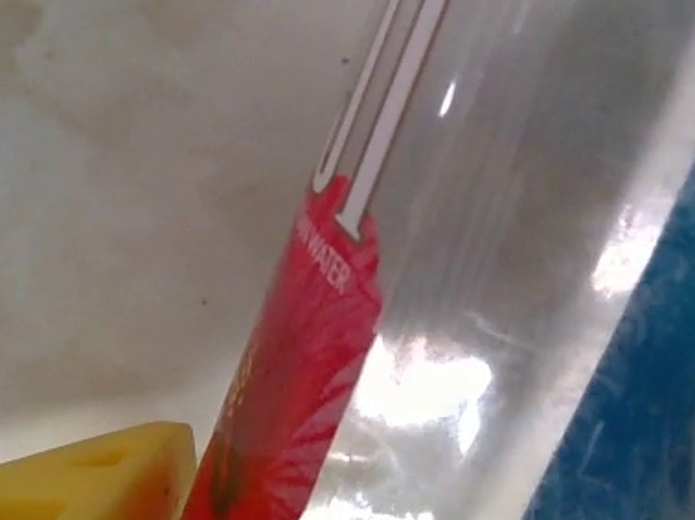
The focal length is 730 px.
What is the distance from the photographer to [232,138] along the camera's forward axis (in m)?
0.099

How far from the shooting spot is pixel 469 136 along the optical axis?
0.100m

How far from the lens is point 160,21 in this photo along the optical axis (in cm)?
9.3

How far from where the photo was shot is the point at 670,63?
0.098 m

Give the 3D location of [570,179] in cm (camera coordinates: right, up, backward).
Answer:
(3.3, 1.2, -10.4)

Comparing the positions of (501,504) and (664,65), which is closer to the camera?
(664,65)

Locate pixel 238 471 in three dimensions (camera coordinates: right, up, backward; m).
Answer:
(-0.011, -0.021, -0.078)

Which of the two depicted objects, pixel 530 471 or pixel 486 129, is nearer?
pixel 486 129

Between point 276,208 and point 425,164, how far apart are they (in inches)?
0.86

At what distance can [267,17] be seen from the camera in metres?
0.093

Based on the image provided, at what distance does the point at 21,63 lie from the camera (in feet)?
0.309

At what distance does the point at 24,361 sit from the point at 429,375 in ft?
0.193

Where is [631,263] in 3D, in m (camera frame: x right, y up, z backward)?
(0.044, -0.001, -0.109)

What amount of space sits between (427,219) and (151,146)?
0.039m

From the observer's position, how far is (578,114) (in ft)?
0.328

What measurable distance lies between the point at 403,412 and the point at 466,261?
27 millimetres

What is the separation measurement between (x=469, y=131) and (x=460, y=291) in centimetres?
2.5

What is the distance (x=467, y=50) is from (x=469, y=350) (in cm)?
4.6

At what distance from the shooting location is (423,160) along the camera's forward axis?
0.333 ft

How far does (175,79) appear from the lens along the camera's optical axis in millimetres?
96
